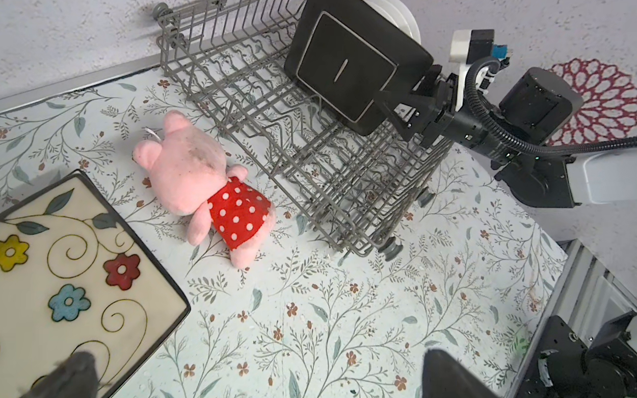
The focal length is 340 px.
how far apart point 332,196 and point 360,72
(in mm) Answer: 191 mm
distance camera point 505,1
(in mm) Answer: 690 mm
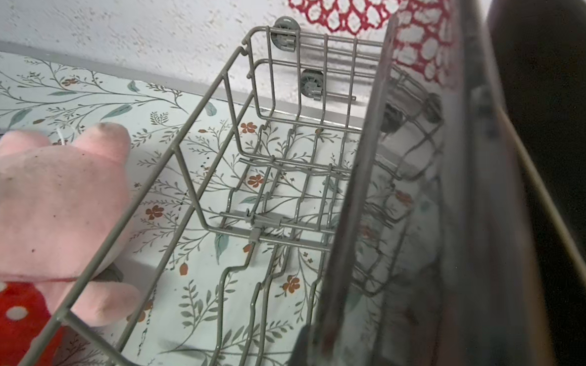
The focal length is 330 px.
how far apart point 337,58 and point 67,193
(in mm) Answer: 270 mm
distance camera point 153,20
(in mm) Answer: 441 mm
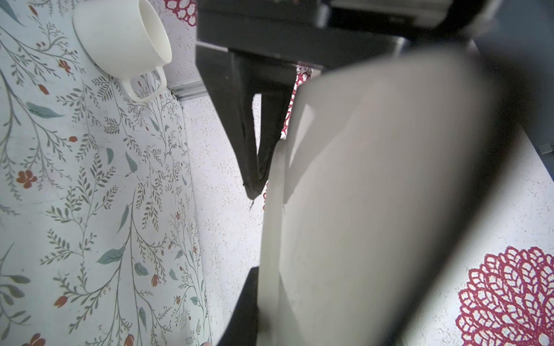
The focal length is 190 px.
how far apart point 71,179 and point 168,108
(in mm) Answer: 307 mm
distance camera point 48,255
(in mm) Answer: 175 mm
